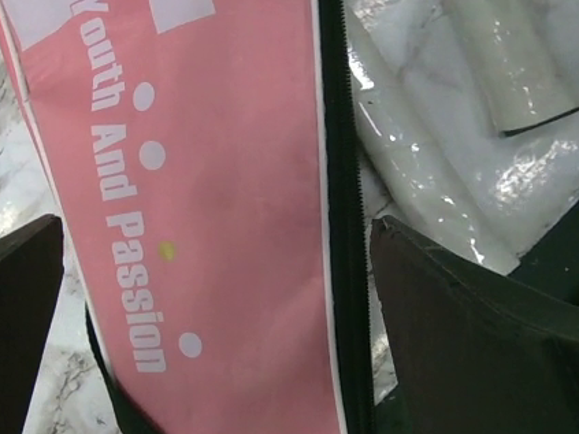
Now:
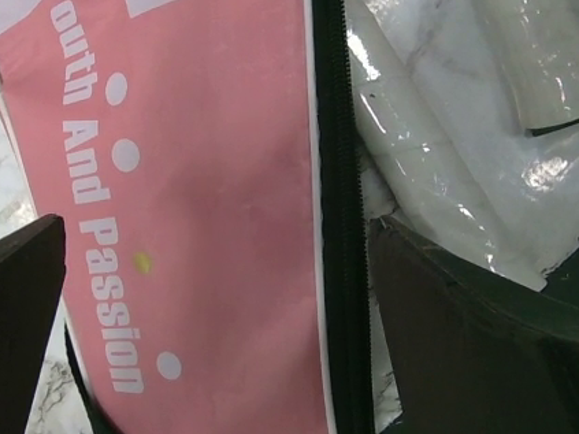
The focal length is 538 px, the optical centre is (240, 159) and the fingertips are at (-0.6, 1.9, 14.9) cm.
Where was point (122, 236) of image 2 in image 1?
[147, 228]
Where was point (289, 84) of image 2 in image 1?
[299, 92]
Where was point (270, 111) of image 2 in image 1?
[282, 116]
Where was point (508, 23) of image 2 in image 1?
[483, 42]
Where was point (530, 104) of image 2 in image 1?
[503, 110]
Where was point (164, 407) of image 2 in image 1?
[185, 383]
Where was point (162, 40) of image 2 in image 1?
[186, 54]
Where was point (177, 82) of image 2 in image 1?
[200, 91]
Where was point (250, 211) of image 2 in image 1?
[265, 204]
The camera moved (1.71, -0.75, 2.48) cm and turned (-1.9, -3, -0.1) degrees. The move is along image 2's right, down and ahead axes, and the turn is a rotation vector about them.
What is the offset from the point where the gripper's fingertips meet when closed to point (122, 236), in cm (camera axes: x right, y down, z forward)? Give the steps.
Same point in image 1: (147, 228)
Lens distortion: small
Without the rotation = (147, 228) rotated by (1.9, 3, 0.1) degrees = (176, 209)
Parallax in x = 176 - 122 = 54 px
Pixels from centre = 176 - 240 = -64 px
Depth = (focal length * move right - pixels from centre * move ahead) / parallax = (538 * 1.71 - (-64) * 2.48) / 54 = (919.98 - (-158.72)) / 54 = 1078.7 / 54 = 20.0 cm
Right of the camera = (x - centre x) * depth / focal length = (122 - 240) * 20.0 / 538 = -4.4 cm
Down from the camera = (y - centre y) * depth / focal length = (236 - 159) * 20.0 / 538 = 2.9 cm
From the fingertips = (right, down, depth) - fingertips = (-4.4, 2.9, 20.0) - (-0.6, 1.9, 14.9) = (-3.8, 1.0, 5.1) cm
Between the fingers? no
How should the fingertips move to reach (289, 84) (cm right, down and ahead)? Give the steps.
Same point in image 1: (299, 92)
Lens distortion: small
Without the rotation = (299, 92) rotated by (1.9, 3, 0.1) degrees = (328, 73)
Parallax in x = 328 - 289 = 39 px
Pixels from centre = 328 - 240 = 88 px
Depth = (focal length * move right - pixels from centre * move ahead) / parallax = (538 * 1.71 - 88 * 2.48) / 39 = (919.98 - 218.24) / 39 = 701.74 / 39 = 18.0 cm
Right of the camera = (x - centre x) * depth / focal length = (289 - 240) * 18.0 / 538 = 1.6 cm
Down from the camera = (y - centre y) * depth / focal length = (84 - 159) * 18.0 / 538 = -2.5 cm
From the fingertips = (right, down, depth) - fingertips = (1.6, -2.5, 18.0) - (-0.6, 1.9, 14.9) = (2.2, -4.4, 3.1) cm
Between the fingers? no
